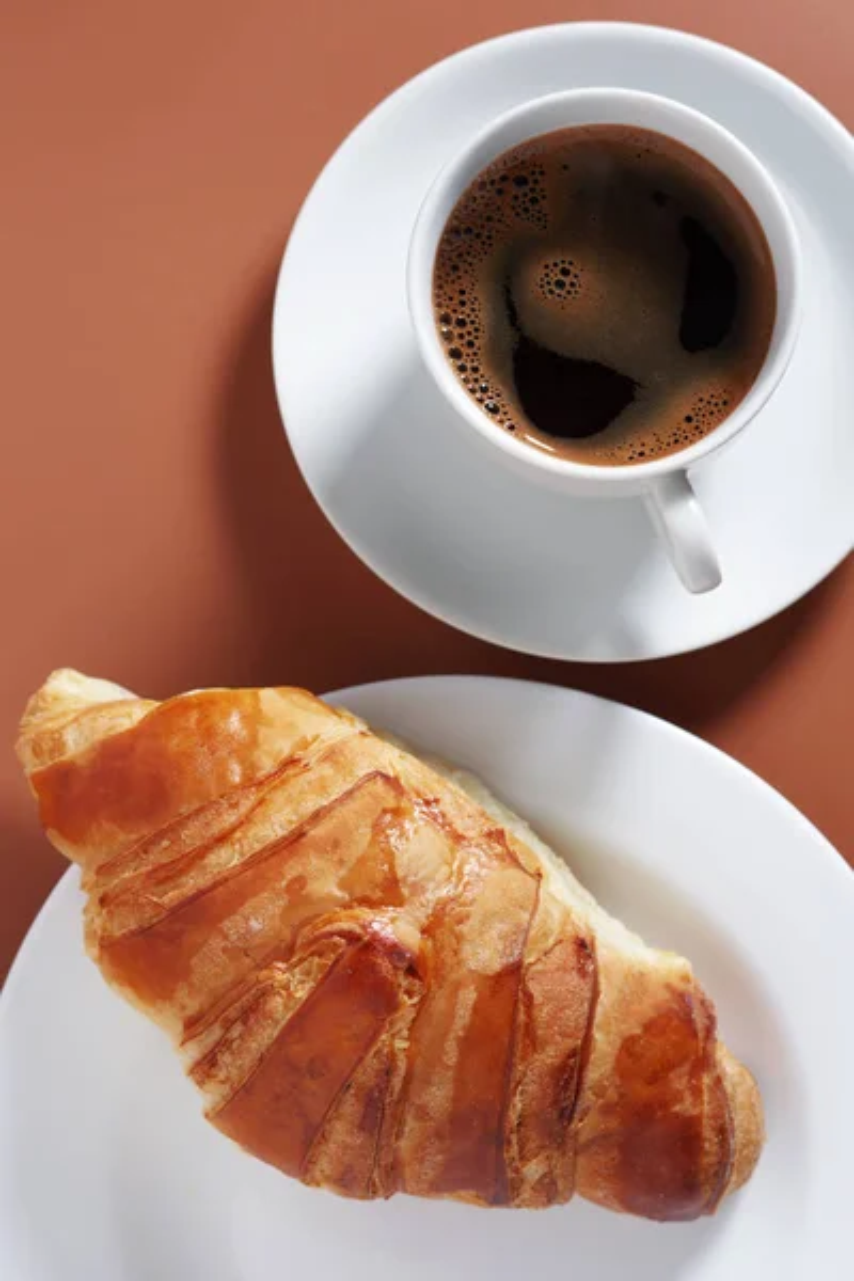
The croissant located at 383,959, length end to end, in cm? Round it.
About 16 cm.

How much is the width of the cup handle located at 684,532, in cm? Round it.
About 1 cm.

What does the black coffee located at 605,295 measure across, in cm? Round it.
About 7 cm.

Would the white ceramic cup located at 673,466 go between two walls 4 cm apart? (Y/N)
N.

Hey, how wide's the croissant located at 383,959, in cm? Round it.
About 8 cm.

